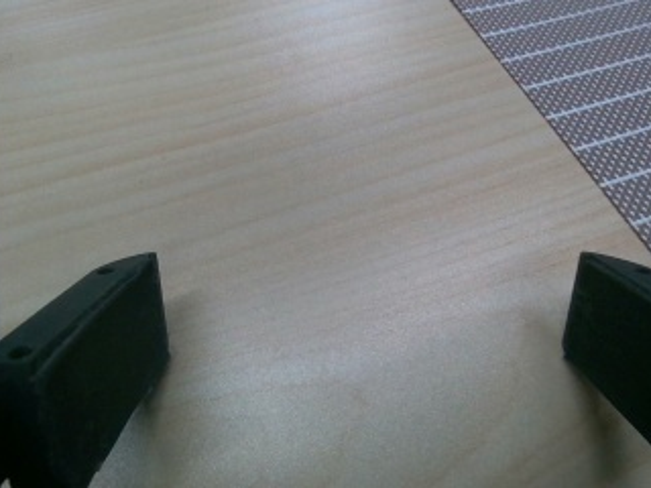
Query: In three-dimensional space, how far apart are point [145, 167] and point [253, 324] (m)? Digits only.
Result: 0.056
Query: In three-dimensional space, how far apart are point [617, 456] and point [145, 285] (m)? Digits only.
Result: 0.099
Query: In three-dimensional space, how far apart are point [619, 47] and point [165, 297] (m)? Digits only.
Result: 0.163
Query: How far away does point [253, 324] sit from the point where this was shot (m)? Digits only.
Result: 0.101
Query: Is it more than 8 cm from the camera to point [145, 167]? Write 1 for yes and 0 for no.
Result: 1
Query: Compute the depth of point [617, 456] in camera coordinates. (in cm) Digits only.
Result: 8.9
